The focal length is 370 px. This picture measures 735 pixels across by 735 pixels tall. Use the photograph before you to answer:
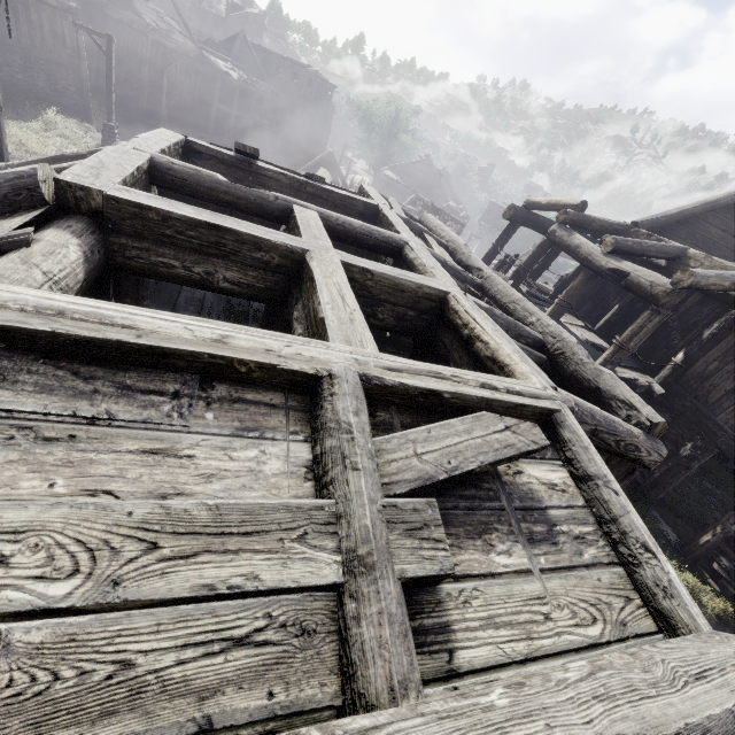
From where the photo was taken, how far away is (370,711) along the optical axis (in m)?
1.45

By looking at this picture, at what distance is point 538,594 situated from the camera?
7.39 ft

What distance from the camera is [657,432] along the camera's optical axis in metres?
4.74

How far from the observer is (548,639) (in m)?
2.09

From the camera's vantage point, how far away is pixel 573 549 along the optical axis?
2598 mm

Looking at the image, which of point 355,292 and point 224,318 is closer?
point 355,292

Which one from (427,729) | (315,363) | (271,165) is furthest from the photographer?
(271,165)

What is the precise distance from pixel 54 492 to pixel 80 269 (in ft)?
8.31

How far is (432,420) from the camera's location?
290cm

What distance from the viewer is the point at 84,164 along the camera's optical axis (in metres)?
4.01

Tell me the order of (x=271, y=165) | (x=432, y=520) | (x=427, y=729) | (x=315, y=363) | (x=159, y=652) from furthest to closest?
(x=271, y=165) → (x=315, y=363) → (x=432, y=520) → (x=159, y=652) → (x=427, y=729)

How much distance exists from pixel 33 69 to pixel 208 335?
2873 centimetres

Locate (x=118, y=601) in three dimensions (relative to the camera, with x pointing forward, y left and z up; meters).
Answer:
(1.44, 0.97, -0.92)

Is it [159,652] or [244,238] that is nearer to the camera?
[159,652]

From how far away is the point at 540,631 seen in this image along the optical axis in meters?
2.10

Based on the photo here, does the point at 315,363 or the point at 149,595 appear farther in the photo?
the point at 315,363

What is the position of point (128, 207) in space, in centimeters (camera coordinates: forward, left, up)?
(377, 246, 164)

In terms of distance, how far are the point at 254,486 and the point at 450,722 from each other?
1.31 m

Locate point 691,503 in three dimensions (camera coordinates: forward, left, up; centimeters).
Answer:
(1017, -898, -377)

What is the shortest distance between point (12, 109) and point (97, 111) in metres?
9.51

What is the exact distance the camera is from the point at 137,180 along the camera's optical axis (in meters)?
4.77

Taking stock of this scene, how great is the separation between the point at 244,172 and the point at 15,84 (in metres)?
22.1

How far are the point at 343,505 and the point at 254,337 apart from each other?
1.26 metres
